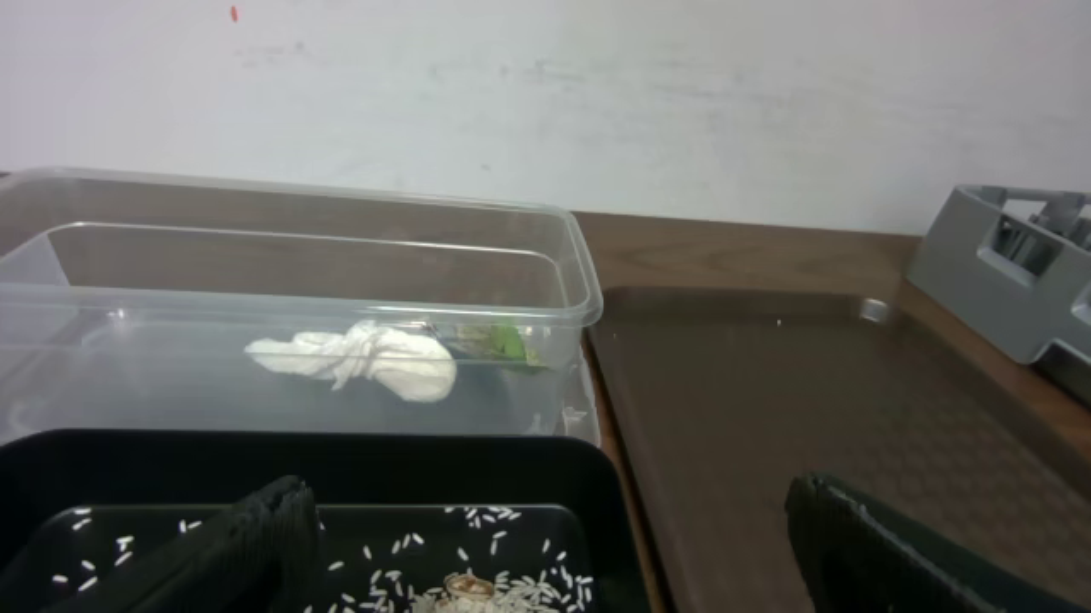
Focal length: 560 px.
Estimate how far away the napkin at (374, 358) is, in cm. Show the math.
Real size ≈ 8.8 cm
Edges: (259, 340), (455, 371)
Size in the image = √((455 − 259)² + (371 − 340)²) = 198 px
Depth = focal length × real size / size in the image = 560 × 8.8 / 198 = 24.9 cm
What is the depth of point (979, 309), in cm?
49.7
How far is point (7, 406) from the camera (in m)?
0.25
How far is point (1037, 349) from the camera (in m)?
0.45
